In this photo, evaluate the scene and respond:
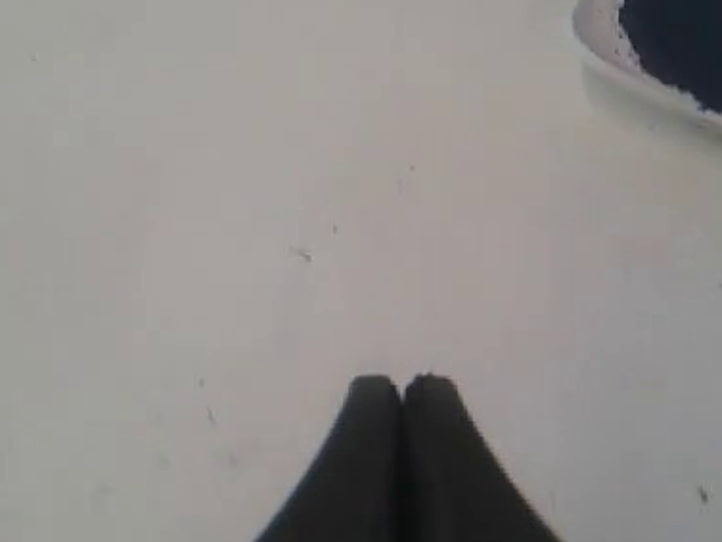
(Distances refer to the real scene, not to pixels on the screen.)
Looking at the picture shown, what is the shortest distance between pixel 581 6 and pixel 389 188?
4.81 inches

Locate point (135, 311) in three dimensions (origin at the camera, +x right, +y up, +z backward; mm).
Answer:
(-73, -13, -310)

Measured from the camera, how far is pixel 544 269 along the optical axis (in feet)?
1.04

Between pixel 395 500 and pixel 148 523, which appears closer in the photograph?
pixel 395 500

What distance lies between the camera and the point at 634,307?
1.001 feet

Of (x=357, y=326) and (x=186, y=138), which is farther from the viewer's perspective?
(x=186, y=138)

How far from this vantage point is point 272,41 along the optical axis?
1.353 feet

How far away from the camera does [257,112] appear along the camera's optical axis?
14.91 inches

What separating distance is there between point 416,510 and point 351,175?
0.27 meters

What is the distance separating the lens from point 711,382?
11.24 inches

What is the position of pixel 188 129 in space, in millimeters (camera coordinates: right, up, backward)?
(-68, 56, -372)

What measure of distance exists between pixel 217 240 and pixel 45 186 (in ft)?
0.24

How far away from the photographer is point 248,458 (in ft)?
0.89

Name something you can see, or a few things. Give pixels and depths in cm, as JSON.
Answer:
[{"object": "dish", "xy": [606, 23], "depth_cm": 39.0}]

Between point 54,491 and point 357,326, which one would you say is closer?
point 54,491

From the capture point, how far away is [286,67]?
0.40 metres

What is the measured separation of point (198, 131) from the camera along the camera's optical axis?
371 millimetres

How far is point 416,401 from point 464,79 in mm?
298
